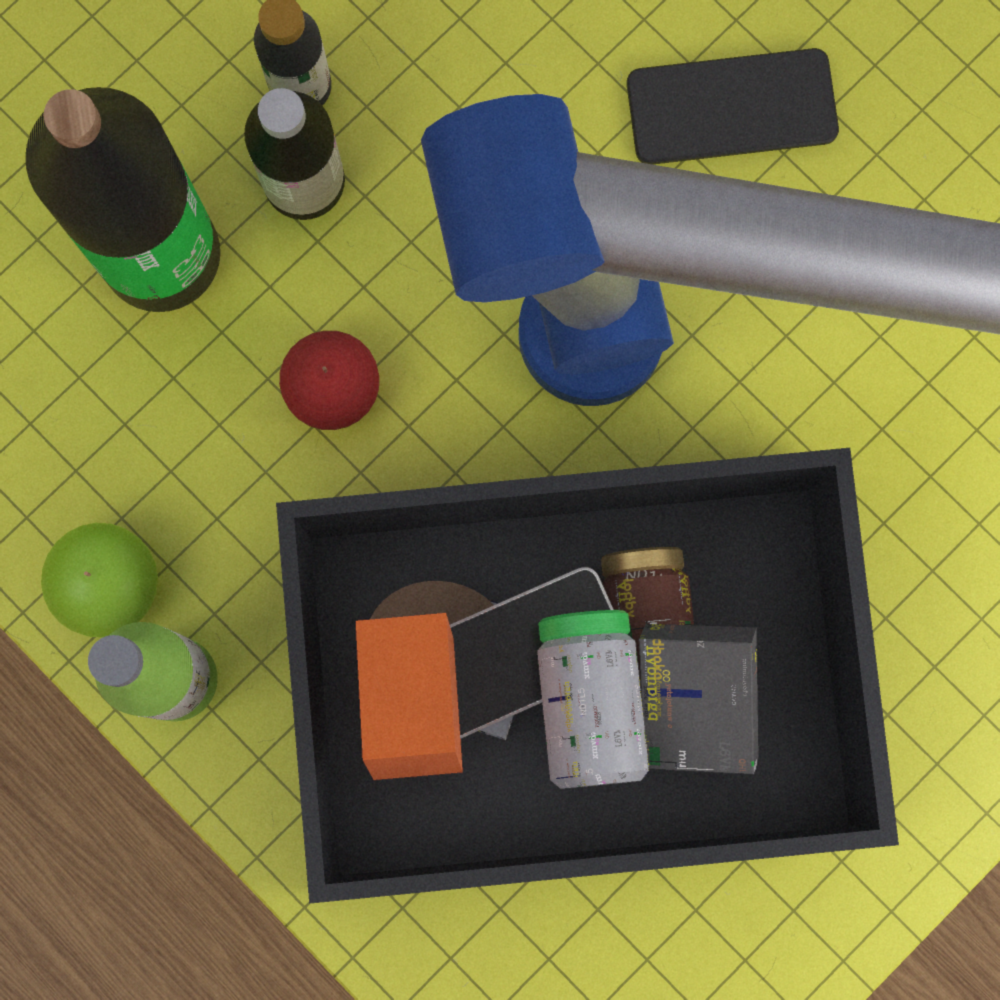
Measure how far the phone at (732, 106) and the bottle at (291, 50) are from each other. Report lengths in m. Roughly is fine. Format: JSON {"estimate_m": 0.3}
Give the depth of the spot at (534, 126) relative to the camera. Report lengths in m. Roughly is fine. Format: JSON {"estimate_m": 1.0}
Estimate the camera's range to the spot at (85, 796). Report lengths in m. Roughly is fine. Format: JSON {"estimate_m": 2.2}
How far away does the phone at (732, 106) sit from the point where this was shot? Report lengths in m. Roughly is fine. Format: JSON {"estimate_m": 1.5}
